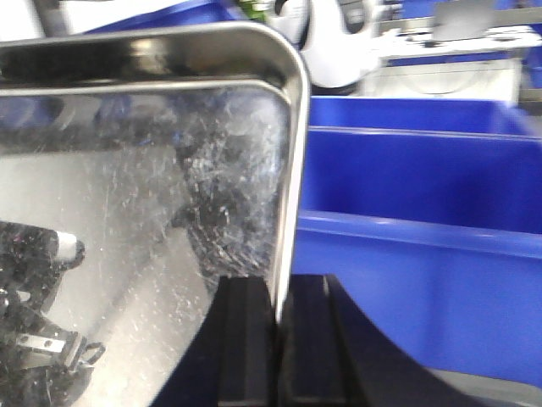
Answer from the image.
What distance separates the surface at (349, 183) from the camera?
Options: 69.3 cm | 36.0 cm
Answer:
69.3 cm
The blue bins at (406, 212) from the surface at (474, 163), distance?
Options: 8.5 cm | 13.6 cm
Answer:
13.6 cm
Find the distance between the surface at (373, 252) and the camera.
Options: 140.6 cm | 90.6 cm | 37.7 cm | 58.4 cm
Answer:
37.7 cm
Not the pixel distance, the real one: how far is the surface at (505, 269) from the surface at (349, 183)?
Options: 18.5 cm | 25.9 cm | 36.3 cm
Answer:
36.3 cm
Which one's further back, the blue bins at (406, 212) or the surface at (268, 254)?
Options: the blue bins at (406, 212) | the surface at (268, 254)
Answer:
the blue bins at (406, 212)
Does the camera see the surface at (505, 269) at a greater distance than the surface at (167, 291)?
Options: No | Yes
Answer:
Yes
